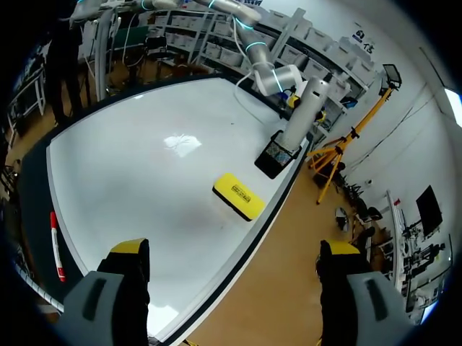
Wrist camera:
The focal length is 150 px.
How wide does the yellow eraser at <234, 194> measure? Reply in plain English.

The yellow eraser at <234, 194> has a width of 0.053 metres.

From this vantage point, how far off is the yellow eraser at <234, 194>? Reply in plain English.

From the lens, the yellow eraser at <234, 194> is about 0.307 metres away.

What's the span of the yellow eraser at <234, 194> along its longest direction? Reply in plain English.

The estimated length of the yellow eraser at <234, 194> is 0.108 metres.

